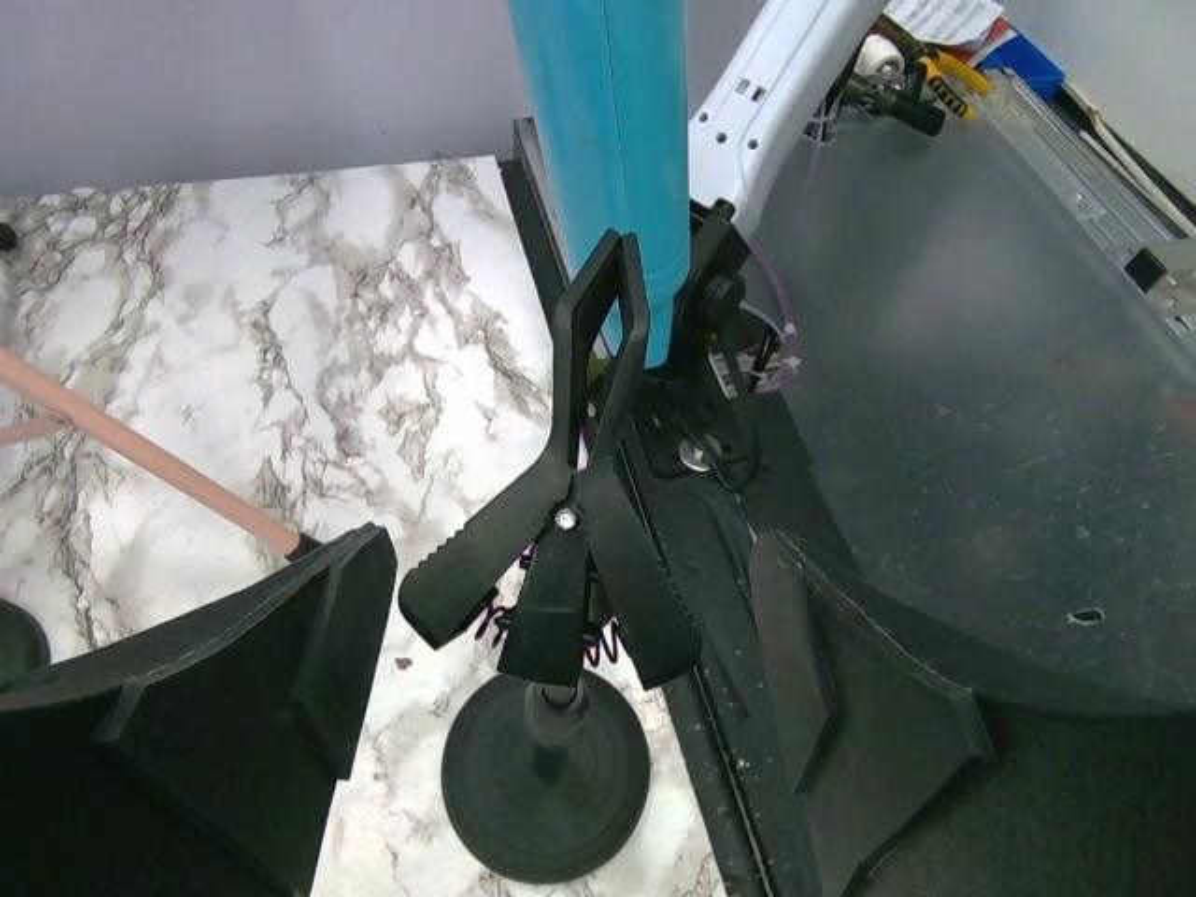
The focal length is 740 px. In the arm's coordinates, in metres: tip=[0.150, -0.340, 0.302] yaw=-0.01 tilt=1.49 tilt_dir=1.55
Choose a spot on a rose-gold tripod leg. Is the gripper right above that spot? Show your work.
Rose-gold tripod leg: at (19, 374)
Where the gripper would land: (571, 550)
Gap right in the image ≈ -0.247 m
Gap up in the image ≈ 0.148 m
Image right, in the arm's axes = (cos(yaw), sin(yaw)) = (cos(-0.01), sin(-0.01)) = (1.000, -0.010)
Image up, in the arm's axes = (-sin(yaw), cos(yaw)) = (0.010, 1.000)
Move = gap right · image right + gap up · image up = -0.247 · (1.000, -0.010) + 0.148 · (0.010, 1.000) = (-0.246, 0.150) m
Goal = tip + move = (0.150, -0.340) + (-0.246, 0.150) = (-0.096, -0.190) m
Distance to move = √((-0.246)² + 0.150²) = 0.288 m
Lined up (within 0.02 m)? 0.288 ≥ 0.02, so no
